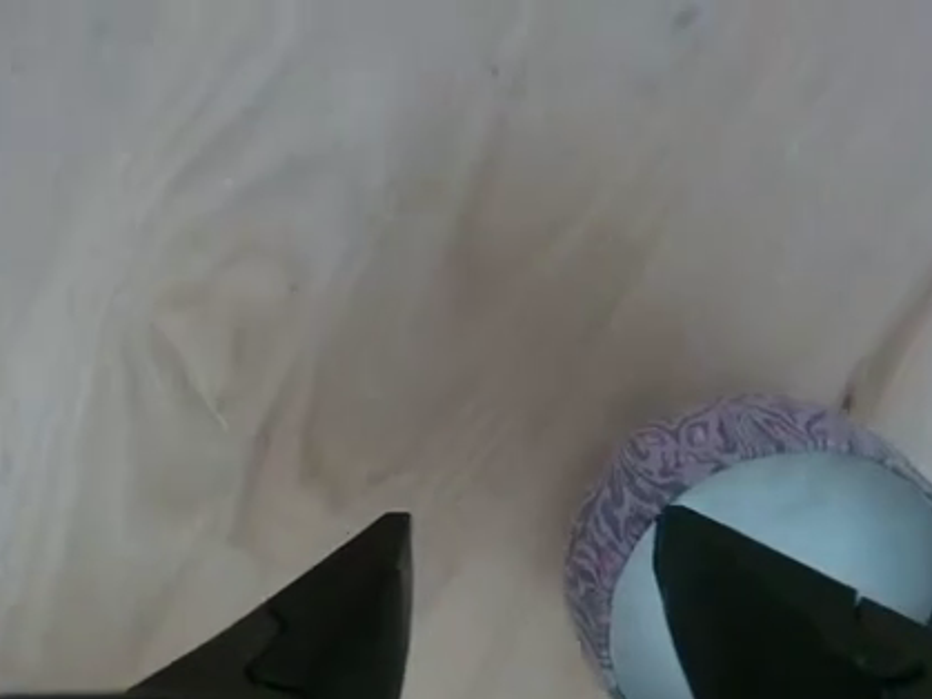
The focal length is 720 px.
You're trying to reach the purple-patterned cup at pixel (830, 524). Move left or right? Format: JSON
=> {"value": "right"}
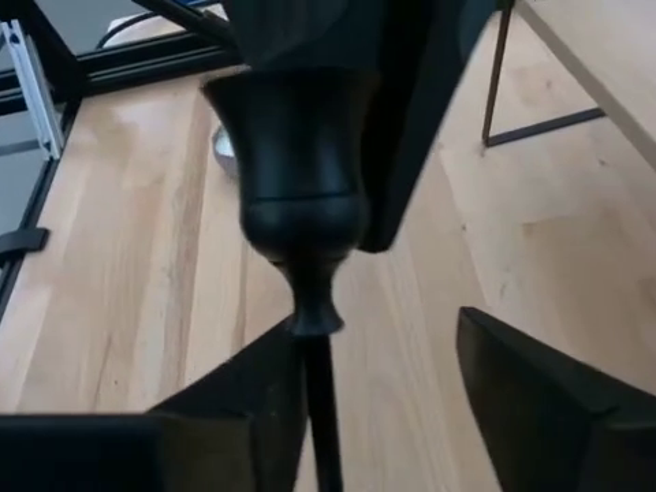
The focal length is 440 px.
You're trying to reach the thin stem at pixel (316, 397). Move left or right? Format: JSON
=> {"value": "left"}
